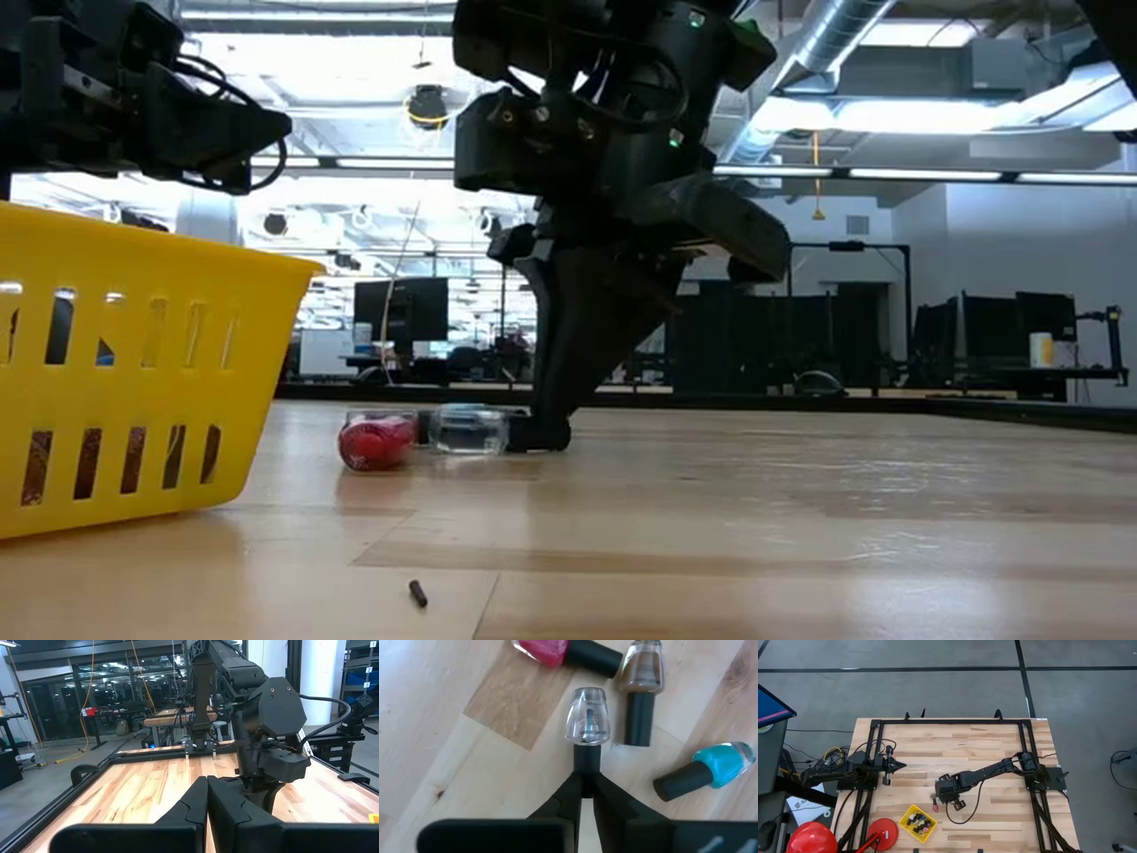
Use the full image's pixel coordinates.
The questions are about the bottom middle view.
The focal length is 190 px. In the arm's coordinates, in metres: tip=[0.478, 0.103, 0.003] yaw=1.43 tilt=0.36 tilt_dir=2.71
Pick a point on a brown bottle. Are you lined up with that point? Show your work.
Brown bottle: at (643, 669)
Spot straight below the gripper: (582, 776)
Error right in the picture: about 0.032 m
Error up in the picture: about 0.063 m
Picture right, in the arm's axes = (cos(yaw), sin(yaw)) = (cos(1.43), sin(1.43)) = (0.140, 0.990)
Picture up, in the arm's axes = (-sin(yaw), cos(yaw)) = (-0.990, 0.140)
Move = error right * picture right + error up * picture up = 0.032 * (0.140, 0.990) + 0.063 * (-0.990, 0.140) = (-0.058, 0.041) m
New position = tip + move = (0.478, 0.103) + (-0.058, 0.041) = (0.420, 0.144) m
Distance to move = sqrt((-0.058)^2 + 0.041^2) = 0.071 m
Lined up (within 0.02 m)? 0.071 >= 0.02, so no
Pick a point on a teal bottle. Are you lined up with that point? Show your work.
Teal bottle: at (723, 763)
Spot straight below the gripper: (582, 776)
Error right in the picture: about 0.082 m
Error up in the picture: about 0.009 m
Picture right, in the arm's axes = (cos(yaw), sin(yaw)) = (cos(1.43), sin(1.43)) = (0.140, 0.990)
Picture up, in the arm's axes = (-sin(yaw), cos(yaw)) = (-0.990, 0.140)
Move = error right * picture right + error up * picture up = 0.082 * (0.140, 0.990) + 0.009 * (-0.990, 0.140) = (0.003, 0.082) m
New position = tip + move = (0.478, 0.103) + (0.003, 0.082) = (0.481, 0.185) m
Distance to move = sqrt(0.003^2 + 0.082^2) = 0.082 m
Lined up (within 0.02 m)? 0.082 >= 0.02, so no
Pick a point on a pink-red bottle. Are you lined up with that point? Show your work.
Pink-red bottle: at (547, 649)
Spot straight below the gripper: (582, 776)
Error right in the picture: about -0.022 m
Error up in the picture: about 0.072 m
Picture right, in the arm's axes = (cos(yaw), sin(yaw)) = (cos(1.43), sin(1.43)) = (0.140, 0.990)
Picture up, in the arm's axes = (-sin(yaw), cos(yaw)) = (-0.990, 0.140)
Move = error right * picture right + error up * picture up = -0.022 * (0.140, 0.990) + 0.072 * (-0.990, 0.140) = (-0.074, -0.012) m
New position = tip + move = (0.478, 0.103) + (-0.074, -0.012) = (0.404, 0.091) m
Distance to move = sqrt((-0.074)^2 + (-0.012)^2) = 0.075 m
Lined up (within 0.02 m)? 0.075 >= 0.02, so no
